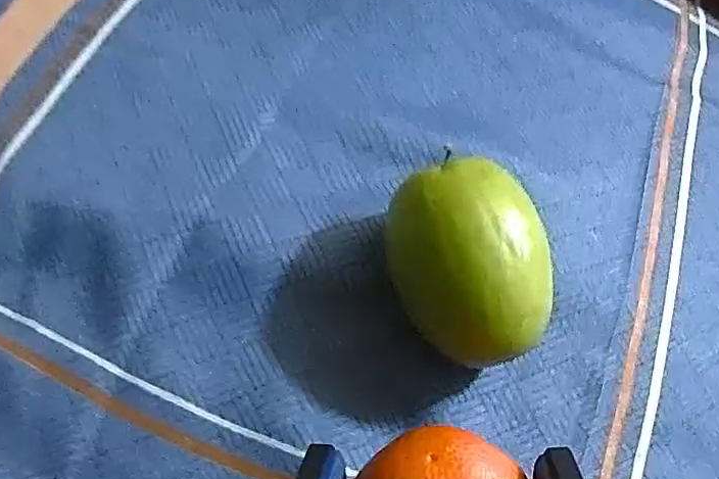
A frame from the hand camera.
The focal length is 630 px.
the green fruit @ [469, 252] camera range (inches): 5.3
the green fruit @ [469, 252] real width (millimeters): 37
